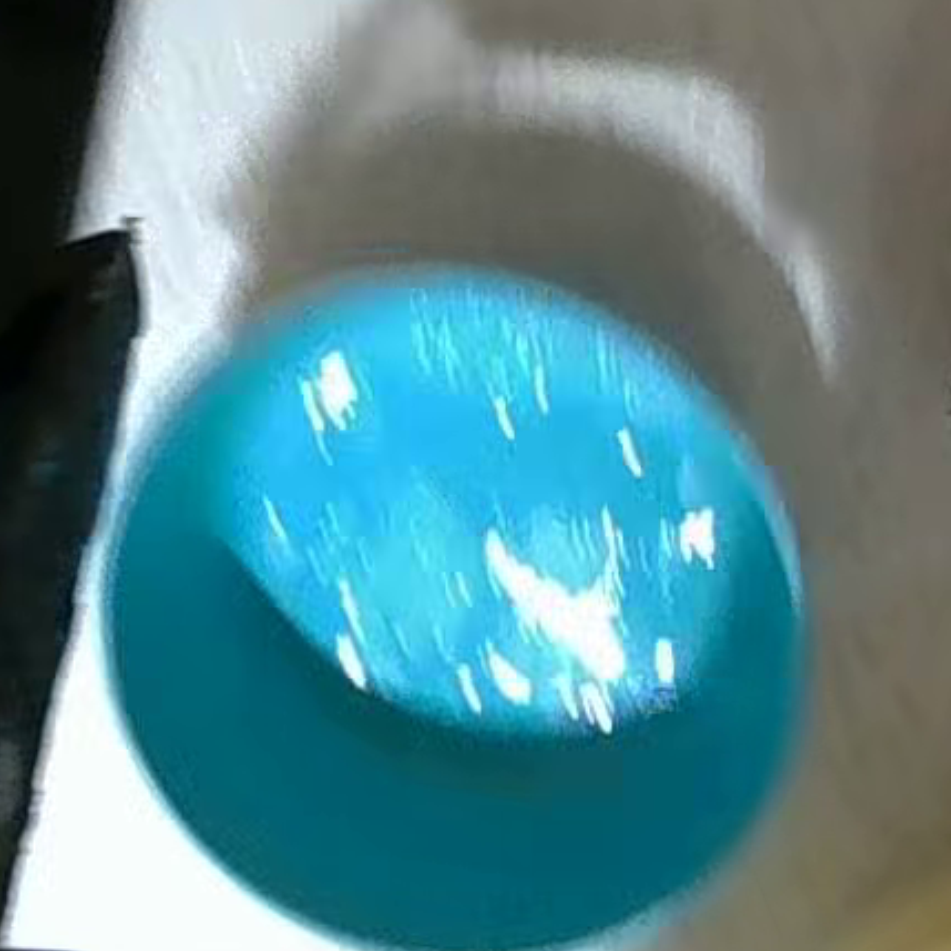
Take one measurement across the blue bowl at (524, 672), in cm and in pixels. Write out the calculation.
Real size ≈ 11.9 cm
Edges: (173, 409), (743, 836)
Size in the image = √((743 - 173)² + (836 - 409)²) = 712 px
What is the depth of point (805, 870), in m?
0.279
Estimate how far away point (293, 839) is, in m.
0.250
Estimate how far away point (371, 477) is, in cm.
26.5
